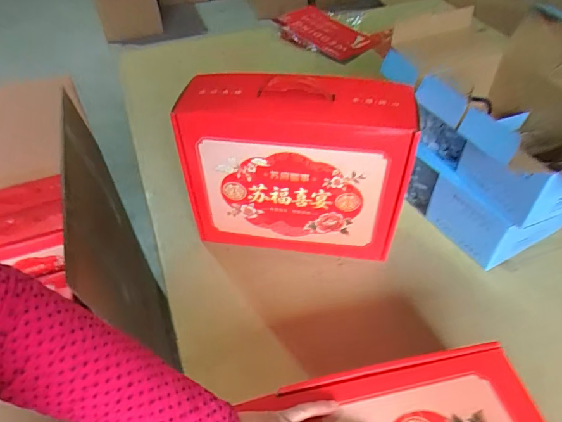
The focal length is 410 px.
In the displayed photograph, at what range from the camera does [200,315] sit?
64.9cm

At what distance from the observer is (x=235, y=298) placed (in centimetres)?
67.2

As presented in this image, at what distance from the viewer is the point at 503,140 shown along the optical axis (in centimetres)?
62.8

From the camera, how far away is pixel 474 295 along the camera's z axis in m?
0.657

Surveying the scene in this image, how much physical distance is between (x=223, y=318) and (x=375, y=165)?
0.328 metres

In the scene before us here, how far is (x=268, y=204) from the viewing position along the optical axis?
2.173 ft

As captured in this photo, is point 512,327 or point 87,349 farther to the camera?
point 512,327

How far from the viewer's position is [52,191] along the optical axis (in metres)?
1.065

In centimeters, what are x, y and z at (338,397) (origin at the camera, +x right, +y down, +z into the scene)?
(6.5, 21.0, 46.5)

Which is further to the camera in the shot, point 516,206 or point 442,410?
point 516,206

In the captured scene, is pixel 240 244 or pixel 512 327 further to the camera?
pixel 240 244

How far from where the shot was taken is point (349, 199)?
0.628 metres

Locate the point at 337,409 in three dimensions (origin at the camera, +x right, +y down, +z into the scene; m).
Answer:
(0.062, 0.215, 0.449)

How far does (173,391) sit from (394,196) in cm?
40.9

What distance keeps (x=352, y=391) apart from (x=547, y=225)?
433mm

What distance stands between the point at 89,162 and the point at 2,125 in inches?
15.03

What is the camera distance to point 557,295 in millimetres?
650

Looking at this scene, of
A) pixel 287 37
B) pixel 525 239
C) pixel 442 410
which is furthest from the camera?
pixel 287 37

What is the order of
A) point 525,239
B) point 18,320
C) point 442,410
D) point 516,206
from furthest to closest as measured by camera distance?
point 525,239 → point 516,206 → point 442,410 → point 18,320

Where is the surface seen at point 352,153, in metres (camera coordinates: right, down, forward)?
(0.098, -0.079, 0.569)

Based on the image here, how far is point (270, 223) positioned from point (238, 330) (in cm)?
17.8

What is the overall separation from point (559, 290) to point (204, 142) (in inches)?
23.55

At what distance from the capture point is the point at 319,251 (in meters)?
0.723
